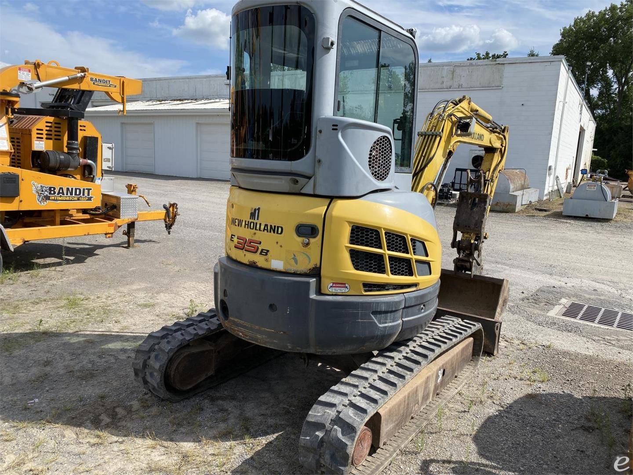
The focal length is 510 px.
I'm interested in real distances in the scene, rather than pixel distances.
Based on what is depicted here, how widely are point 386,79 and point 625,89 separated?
59.5 m

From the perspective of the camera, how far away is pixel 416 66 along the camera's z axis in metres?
4.26

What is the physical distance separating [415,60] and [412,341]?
91.8 inches

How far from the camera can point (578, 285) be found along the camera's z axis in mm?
8156

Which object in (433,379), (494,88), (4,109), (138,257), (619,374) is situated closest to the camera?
(433,379)

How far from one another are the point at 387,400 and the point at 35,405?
286cm

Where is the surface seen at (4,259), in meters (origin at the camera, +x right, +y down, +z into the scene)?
(-5.23, 0.37, 8.56)

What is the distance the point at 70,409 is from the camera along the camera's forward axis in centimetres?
411

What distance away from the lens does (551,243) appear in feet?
37.9

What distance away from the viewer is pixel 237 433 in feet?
12.7

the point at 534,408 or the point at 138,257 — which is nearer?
the point at 534,408

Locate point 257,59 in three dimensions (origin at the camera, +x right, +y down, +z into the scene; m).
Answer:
(-0.42, -1.26, 3.62)

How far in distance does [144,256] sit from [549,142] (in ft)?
53.8

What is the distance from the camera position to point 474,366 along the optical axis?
5090 millimetres

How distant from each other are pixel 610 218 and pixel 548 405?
1305cm

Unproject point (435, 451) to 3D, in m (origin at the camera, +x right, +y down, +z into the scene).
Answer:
(0.86, 1.55, 3.71)

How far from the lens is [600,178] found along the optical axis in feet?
52.9

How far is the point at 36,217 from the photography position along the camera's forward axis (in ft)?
27.9

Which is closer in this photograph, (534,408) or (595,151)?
(534,408)

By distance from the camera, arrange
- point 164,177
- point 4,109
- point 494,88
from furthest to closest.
point 164,177, point 494,88, point 4,109

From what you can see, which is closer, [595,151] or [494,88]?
[494,88]

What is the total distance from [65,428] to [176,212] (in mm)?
6446

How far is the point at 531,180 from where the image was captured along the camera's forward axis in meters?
20.2
